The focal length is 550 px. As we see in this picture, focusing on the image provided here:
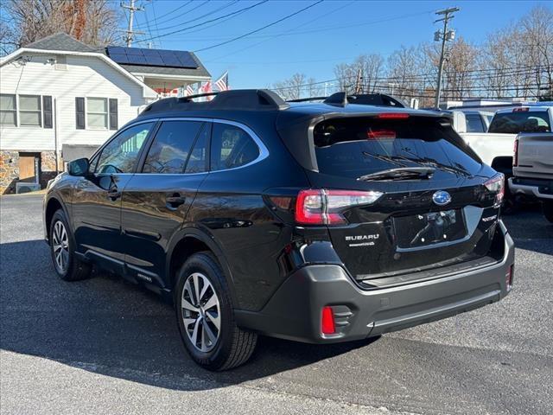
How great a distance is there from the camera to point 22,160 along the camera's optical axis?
1067 inches

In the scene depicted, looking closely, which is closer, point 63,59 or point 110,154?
point 110,154

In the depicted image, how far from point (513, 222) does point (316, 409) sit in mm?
7873

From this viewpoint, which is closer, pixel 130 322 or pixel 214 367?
pixel 214 367

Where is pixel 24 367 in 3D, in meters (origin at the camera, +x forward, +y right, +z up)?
(4.05, -1.86, -1.18)

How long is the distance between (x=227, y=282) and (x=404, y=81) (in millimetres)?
62212

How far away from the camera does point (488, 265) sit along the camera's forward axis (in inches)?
147

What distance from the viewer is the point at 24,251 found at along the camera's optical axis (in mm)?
7996

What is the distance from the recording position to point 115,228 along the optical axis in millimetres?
5012

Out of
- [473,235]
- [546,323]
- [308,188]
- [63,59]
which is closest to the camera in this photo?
[308,188]

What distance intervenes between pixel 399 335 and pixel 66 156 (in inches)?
984

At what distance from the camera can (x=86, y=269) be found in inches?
242

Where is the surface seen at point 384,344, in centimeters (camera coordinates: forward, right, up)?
(434, 85, -108)

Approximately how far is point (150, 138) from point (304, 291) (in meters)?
2.37

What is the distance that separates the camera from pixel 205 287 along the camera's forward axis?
3.81m

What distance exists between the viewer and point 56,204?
6.46m

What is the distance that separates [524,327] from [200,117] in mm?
3264

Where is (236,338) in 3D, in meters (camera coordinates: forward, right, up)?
(3.64, -0.27, -0.87)

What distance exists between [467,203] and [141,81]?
87.7ft

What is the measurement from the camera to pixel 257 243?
3.35 metres

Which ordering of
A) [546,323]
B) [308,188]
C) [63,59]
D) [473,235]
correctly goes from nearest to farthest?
[308,188] → [473,235] → [546,323] → [63,59]

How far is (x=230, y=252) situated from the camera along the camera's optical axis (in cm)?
353
